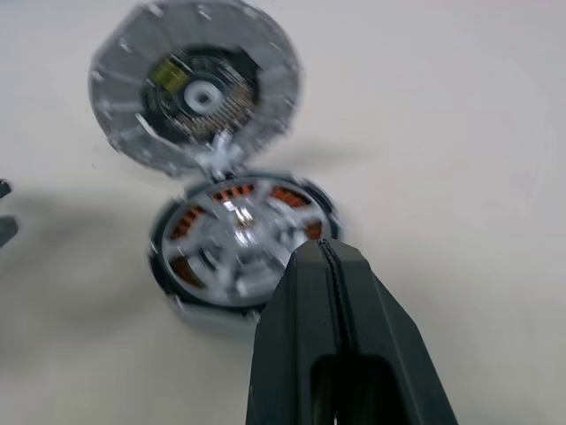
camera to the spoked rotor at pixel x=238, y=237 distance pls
16.3 centimetres

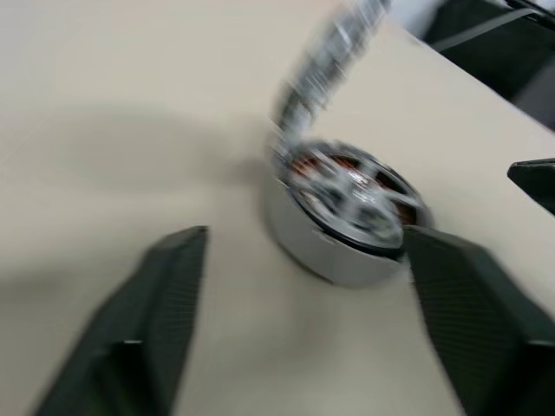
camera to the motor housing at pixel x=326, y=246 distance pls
15.9 centimetres

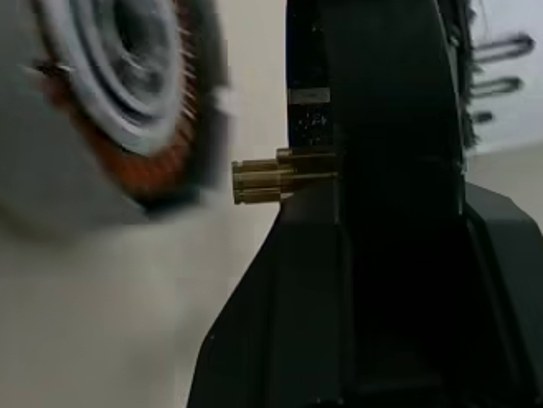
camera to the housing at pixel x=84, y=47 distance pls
12.7 centimetres

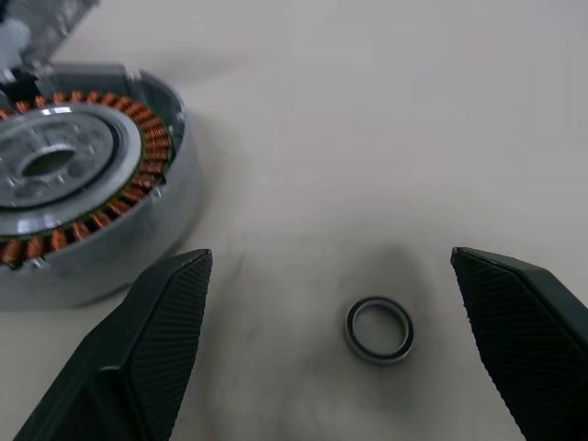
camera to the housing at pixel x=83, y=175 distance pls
11.3 centimetres

